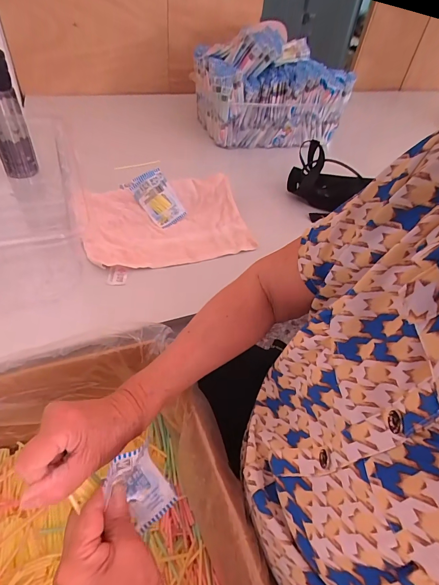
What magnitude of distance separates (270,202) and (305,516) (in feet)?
2.072

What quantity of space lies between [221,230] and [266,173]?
0.482 m

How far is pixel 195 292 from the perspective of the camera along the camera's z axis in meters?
0.554

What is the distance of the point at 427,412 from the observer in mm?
193

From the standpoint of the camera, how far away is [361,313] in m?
0.251

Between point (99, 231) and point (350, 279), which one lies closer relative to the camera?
point (350, 279)

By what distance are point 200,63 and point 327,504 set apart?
1.067m

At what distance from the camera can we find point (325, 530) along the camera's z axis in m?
0.238

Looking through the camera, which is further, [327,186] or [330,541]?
[327,186]

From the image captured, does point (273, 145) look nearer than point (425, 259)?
No

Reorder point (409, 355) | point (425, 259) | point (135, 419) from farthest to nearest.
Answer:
1. point (135, 419)
2. point (409, 355)
3. point (425, 259)

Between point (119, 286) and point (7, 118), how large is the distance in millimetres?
449

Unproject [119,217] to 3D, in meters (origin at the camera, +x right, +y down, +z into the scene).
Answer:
(-0.188, -0.142, 0.617)

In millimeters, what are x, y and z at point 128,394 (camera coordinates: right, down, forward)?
(-92, 103, 329)

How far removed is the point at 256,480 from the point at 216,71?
909mm

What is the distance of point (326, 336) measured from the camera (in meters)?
0.277

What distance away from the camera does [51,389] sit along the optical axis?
405 millimetres

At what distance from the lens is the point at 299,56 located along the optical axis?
0.866 m

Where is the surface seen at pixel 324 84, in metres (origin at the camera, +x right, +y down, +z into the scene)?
(0.275, -0.546, 0.860)

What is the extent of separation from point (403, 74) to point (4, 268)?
6.386 feet

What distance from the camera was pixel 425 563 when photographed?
0.181 metres

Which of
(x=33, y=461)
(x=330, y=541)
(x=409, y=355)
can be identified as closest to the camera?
(x=409, y=355)

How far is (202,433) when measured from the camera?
35.7 cm
